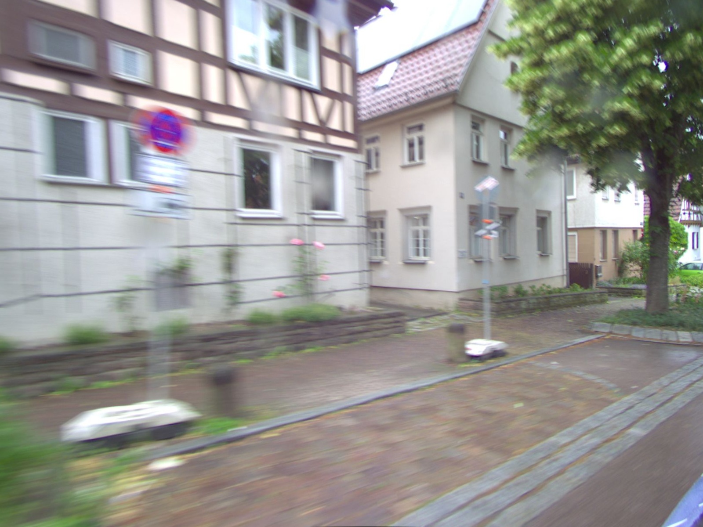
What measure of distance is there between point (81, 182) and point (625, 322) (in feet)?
32.0

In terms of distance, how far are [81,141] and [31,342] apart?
241 cm

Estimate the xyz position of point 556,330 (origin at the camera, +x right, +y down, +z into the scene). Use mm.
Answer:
(4174, 1321, 8760)

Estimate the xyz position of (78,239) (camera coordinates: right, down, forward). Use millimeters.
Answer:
(-3375, -294, 5533)

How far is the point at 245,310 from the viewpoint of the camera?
709 cm

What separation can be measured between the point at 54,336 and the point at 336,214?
495 cm

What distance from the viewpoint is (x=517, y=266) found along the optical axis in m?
13.2

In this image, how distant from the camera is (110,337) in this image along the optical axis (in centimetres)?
541

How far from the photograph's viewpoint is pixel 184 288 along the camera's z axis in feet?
20.7

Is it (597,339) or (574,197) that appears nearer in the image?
(597,339)

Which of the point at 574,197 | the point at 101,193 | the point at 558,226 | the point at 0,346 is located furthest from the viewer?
the point at 574,197

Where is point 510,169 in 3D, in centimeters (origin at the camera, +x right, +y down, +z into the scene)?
(477, -270, 1282)

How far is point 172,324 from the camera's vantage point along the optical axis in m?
5.78

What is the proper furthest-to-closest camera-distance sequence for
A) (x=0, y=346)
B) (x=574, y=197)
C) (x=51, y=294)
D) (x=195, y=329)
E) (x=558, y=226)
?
(x=574, y=197), (x=558, y=226), (x=195, y=329), (x=51, y=294), (x=0, y=346)

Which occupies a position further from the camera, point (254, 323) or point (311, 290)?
point (311, 290)

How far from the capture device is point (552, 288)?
14.6 metres

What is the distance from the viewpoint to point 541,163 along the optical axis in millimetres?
9256

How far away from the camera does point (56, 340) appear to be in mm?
5311

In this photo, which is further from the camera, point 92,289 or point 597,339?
point 597,339

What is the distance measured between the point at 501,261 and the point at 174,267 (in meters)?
9.28

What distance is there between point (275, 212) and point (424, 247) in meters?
5.86

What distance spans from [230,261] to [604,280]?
16.9m

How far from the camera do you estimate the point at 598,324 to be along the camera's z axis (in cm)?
884
